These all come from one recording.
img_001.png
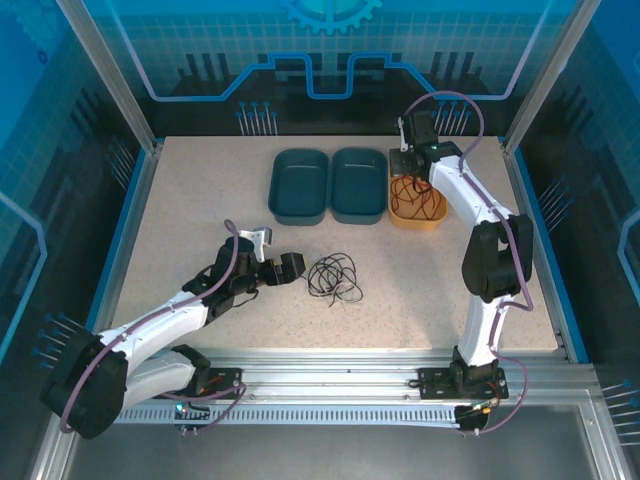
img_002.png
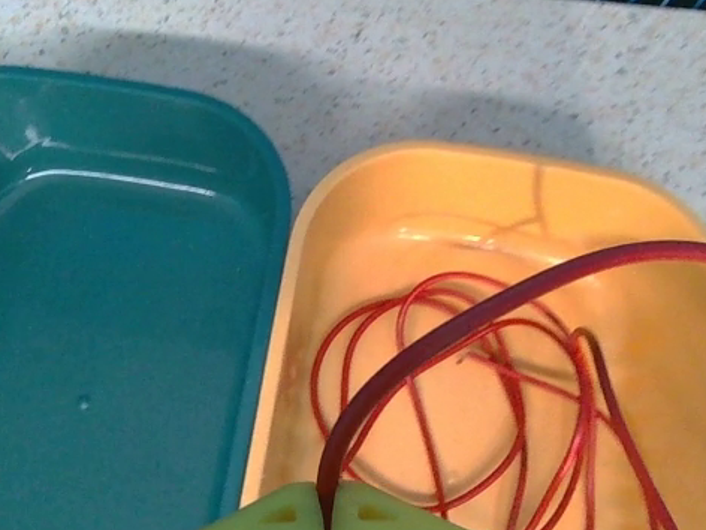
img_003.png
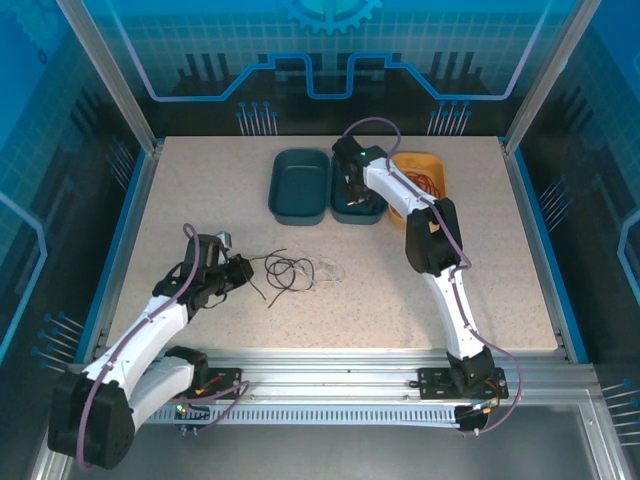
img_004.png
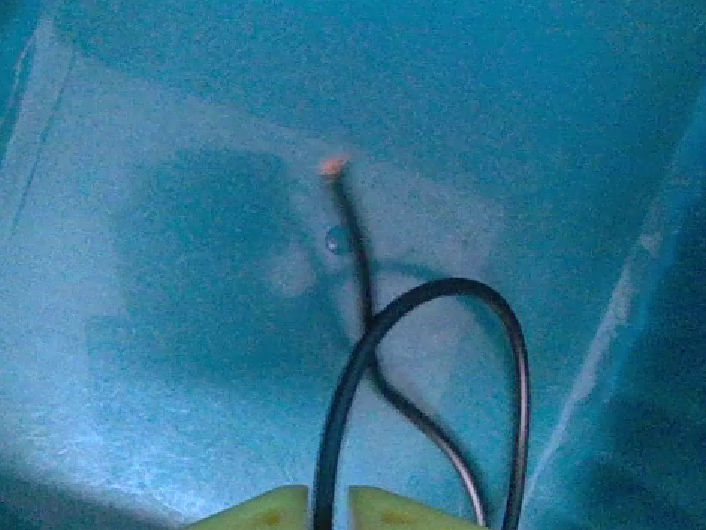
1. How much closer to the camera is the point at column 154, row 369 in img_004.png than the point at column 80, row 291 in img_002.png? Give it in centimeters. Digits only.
15.2
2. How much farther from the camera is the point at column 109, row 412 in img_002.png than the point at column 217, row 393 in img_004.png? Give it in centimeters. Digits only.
13.3
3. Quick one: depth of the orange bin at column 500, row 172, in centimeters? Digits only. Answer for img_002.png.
23.5
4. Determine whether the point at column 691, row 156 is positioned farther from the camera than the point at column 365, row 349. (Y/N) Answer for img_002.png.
Y.
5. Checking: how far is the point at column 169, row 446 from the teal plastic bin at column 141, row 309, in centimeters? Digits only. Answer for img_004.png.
2.9
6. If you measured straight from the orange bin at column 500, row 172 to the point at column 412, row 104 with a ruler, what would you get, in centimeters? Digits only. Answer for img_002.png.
9.2
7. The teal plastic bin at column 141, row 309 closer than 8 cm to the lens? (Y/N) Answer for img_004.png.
N.
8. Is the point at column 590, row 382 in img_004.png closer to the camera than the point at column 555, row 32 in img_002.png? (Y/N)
Y.
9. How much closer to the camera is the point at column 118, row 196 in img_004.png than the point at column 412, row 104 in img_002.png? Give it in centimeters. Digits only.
20.3
